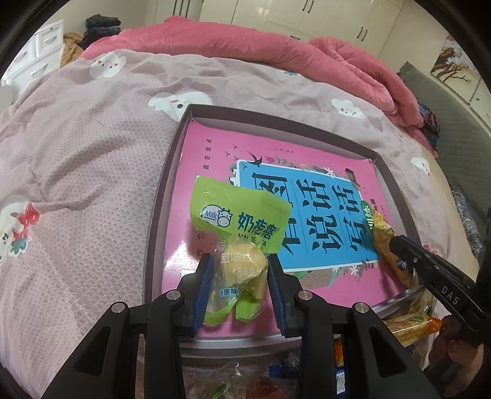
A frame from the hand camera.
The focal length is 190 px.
Set the gripper width for the green packet at (226,209): how wide is it?
A. 4.7 centimetres
B. 3.0 centimetres
B. 3.0 centimetres

What's the straight distance from the green packet at (226,209) over to the pink quilt at (328,60)?
A. 34.4 centimetres
B. 7.9 centimetres
C. 72.0 centimetres
D. 16.4 centimetres
C. 72.0 centimetres

The green packet at (226,209) vs the pink quilt, which is nearer the lens?
A. the pink quilt
B. the green packet
B. the green packet

